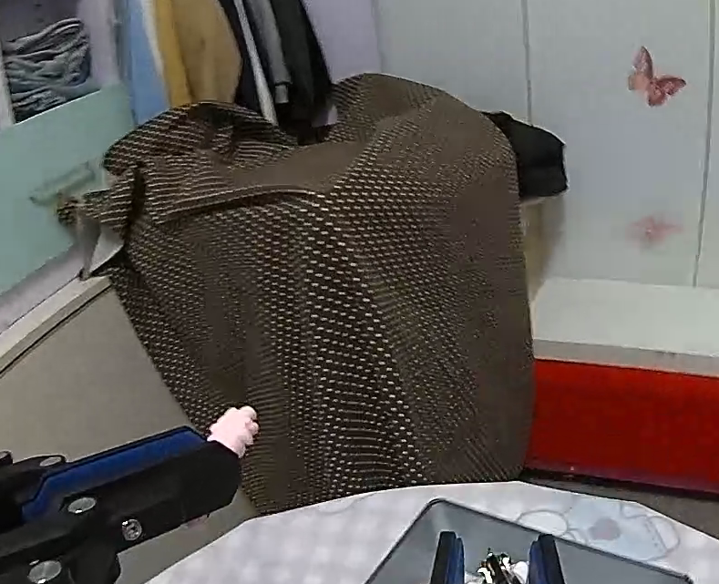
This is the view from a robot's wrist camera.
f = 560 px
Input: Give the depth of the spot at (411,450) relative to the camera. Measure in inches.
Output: 27.3 in
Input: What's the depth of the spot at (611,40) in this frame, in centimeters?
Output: 103.2 cm
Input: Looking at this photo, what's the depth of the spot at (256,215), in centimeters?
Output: 68.9 cm
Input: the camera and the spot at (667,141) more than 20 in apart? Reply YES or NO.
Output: YES
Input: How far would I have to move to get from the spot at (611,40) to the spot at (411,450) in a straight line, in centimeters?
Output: 93.5 cm
